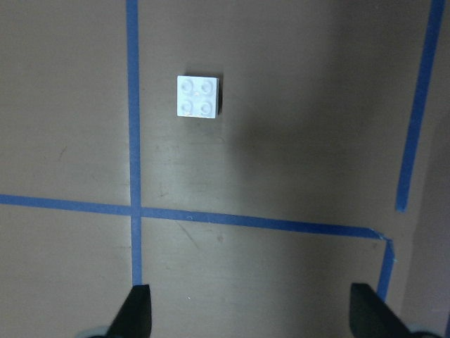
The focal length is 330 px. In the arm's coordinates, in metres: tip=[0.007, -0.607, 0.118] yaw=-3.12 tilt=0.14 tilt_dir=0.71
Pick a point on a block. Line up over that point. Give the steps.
Block: pixel (198, 97)
Going straight down, the gripper lands at: (258, 200)
Offset right in the image: about -0.048 m
Offset up in the image: about 0.093 m
Image right, in the arm's axes = (cos(yaw), sin(yaw)) = (cos(-3.12), sin(-3.12)) = (-1.000, -0.022)
Image up, in the arm's axes = (-sin(yaw), cos(yaw)) = (0.022, -1.000)
Move = offset right * image right + offset up * image up = -0.048 * (-1.000, -0.022) + 0.093 * (0.022, -1.000) = (0.050, -0.092) m
Target = tip + move = (0.007, -0.607) + (0.050, -0.092) = (0.057, -0.699) m
Length of the move = sqrt(0.050^2 + (-0.092)^2) = 0.105 m
Lined up before moving (within 0.02 m)? 0.105 >= 0.02, so no
